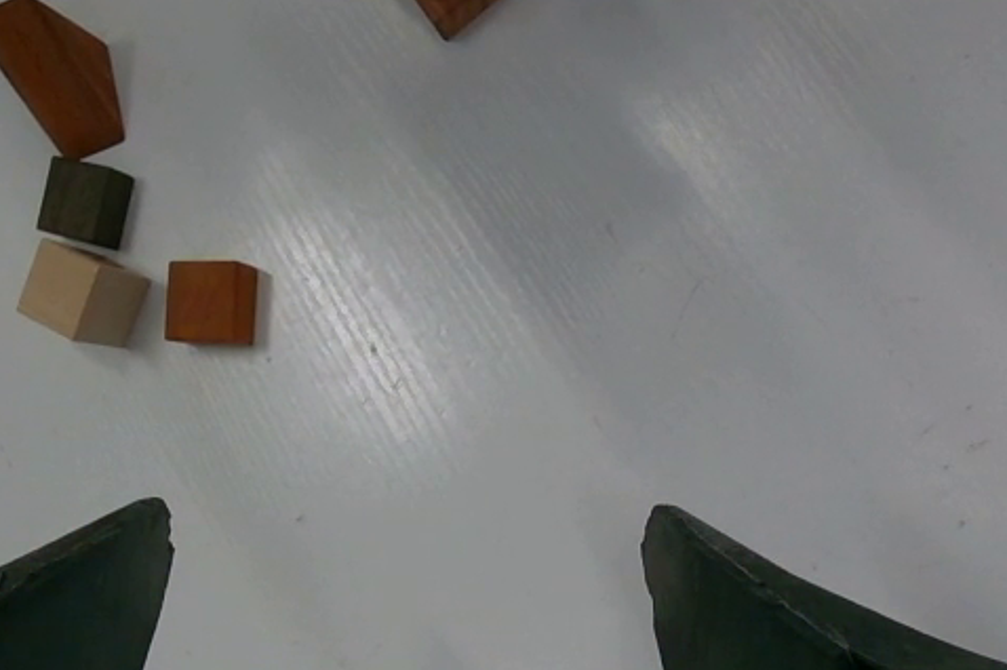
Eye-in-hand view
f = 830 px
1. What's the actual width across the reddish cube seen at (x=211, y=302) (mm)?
about 33 mm
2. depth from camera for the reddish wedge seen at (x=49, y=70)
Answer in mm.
about 310 mm
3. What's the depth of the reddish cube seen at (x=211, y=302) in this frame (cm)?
about 29.9 cm
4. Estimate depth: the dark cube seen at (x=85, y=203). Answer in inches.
about 12.5 in
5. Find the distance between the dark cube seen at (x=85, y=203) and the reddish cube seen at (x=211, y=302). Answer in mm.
about 70 mm
